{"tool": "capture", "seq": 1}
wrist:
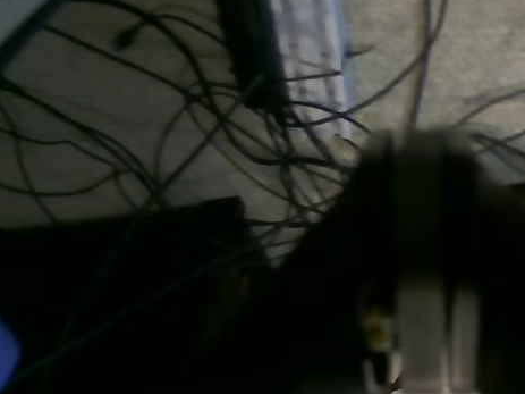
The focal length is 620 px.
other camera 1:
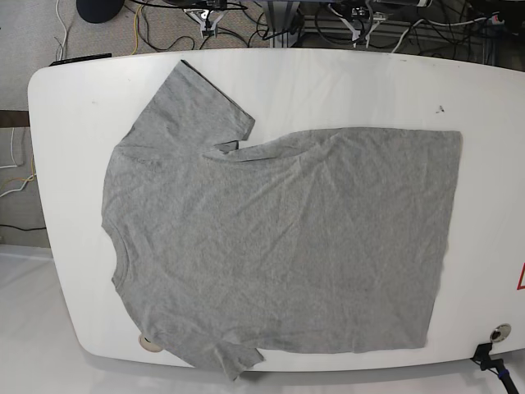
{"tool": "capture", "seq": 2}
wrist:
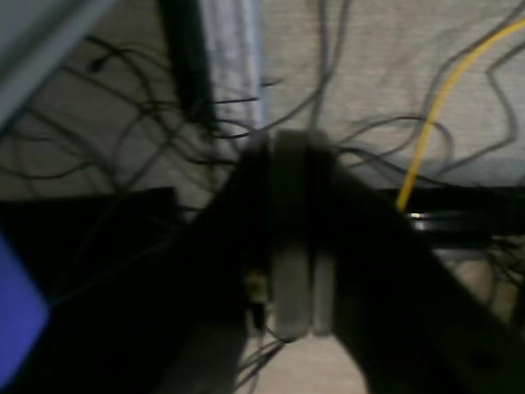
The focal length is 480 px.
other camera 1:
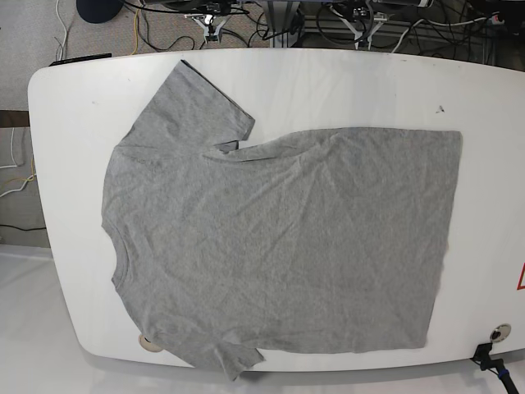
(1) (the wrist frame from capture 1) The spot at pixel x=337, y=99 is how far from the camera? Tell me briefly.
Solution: Roughly 65 centimetres from the viewpoint.
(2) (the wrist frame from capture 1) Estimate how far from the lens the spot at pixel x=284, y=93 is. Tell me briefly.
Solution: Depth: 65 centimetres.
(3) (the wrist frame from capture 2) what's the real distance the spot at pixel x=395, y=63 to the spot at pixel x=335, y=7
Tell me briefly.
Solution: ~10 centimetres
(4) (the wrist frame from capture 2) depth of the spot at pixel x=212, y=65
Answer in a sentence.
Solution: The depth is 59 centimetres.
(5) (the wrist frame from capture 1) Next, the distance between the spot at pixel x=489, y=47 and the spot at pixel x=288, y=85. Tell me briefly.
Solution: Estimated: 21 centimetres.
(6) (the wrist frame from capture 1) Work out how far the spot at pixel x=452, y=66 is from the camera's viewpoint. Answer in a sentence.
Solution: The spot at pixel x=452, y=66 sits about 61 centimetres away.
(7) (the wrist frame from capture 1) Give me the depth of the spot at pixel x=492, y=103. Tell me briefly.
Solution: 63 centimetres, roughly.
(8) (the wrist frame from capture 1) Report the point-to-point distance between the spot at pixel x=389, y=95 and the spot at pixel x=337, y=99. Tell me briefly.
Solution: Roughly 6 centimetres in a straight line.
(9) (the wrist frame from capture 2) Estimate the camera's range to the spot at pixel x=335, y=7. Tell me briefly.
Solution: Estimated at 56 centimetres.
